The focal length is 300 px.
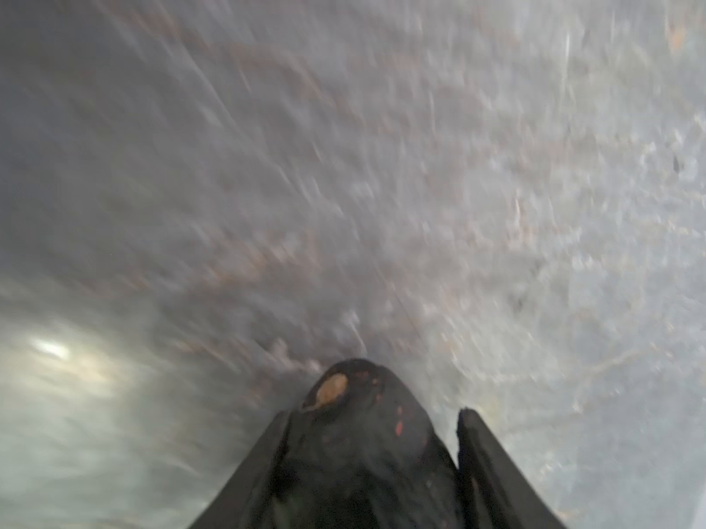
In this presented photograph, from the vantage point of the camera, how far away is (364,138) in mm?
96

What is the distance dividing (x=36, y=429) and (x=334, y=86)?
11.4 centimetres

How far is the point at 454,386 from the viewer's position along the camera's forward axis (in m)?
0.127

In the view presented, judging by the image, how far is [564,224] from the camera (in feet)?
0.452

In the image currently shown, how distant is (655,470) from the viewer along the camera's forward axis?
22.3 centimetres

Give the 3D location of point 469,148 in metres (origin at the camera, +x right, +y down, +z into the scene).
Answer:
(0.045, -0.042, 0.111)

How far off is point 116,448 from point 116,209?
0.060 meters

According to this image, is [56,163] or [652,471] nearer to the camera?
[56,163]

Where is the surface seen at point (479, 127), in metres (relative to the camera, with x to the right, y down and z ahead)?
(0.049, -0.049, 0.111)

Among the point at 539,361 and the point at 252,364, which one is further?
the point at 539,361

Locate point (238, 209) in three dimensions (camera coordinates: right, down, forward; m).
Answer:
(-0.032, -0.015, 0.086)

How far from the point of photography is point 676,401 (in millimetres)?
219

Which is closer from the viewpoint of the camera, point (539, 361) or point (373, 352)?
point (373, 352)

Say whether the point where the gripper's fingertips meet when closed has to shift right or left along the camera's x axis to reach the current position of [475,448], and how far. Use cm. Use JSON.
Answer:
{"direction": "right", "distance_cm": 2.7}

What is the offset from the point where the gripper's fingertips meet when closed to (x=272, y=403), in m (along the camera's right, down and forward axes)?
(-0.030, -0.008, 0.004)

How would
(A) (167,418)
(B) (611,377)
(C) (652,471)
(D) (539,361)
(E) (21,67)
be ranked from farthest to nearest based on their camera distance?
(C) (652,471) → (B) (611,377) → (D) (539,361) → (A) (167,418) → (E) (21,67)

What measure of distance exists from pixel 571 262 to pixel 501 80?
0.090 meters

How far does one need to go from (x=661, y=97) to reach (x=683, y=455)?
278 mm

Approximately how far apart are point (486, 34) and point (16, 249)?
5.92 inches

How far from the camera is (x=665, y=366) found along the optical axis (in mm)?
202

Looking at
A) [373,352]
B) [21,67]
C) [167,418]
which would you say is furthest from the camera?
[373,352]

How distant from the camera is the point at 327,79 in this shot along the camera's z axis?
89 mm

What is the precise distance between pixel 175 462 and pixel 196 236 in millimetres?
63

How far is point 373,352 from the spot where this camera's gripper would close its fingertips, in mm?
25

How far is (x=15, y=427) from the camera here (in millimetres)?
76

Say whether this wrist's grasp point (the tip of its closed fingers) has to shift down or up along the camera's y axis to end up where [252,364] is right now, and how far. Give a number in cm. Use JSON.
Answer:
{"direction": "up", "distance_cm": 2.1}

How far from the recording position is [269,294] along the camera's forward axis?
0.304ft
